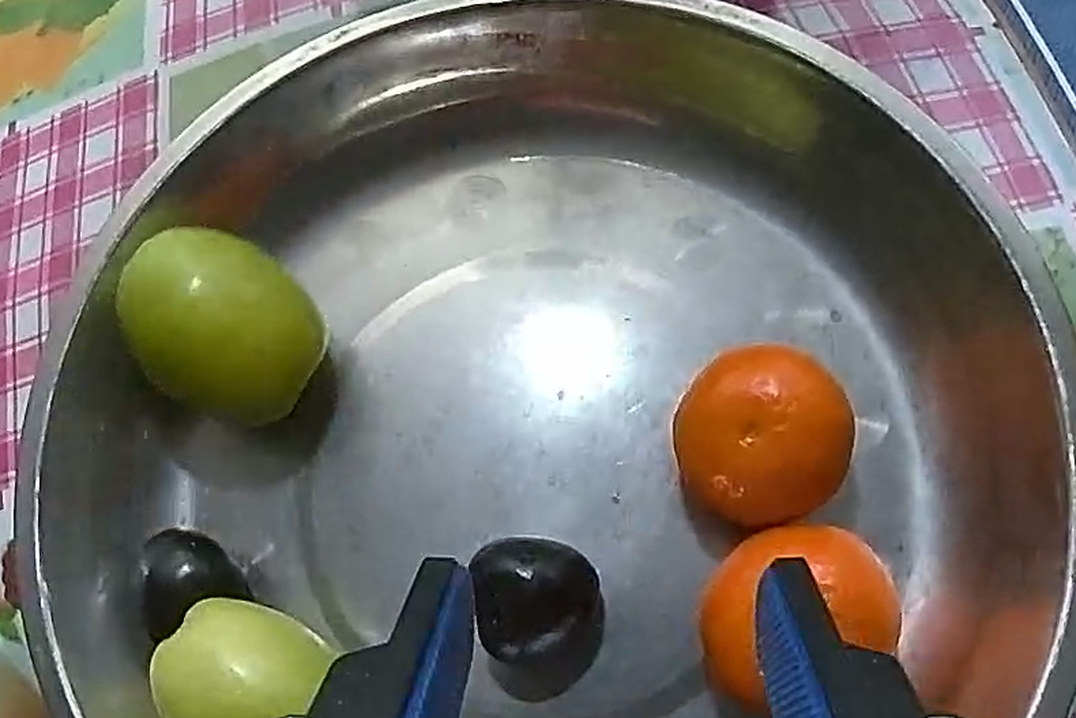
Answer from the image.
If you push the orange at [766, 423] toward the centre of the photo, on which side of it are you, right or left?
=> right
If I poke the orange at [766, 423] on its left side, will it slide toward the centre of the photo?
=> no
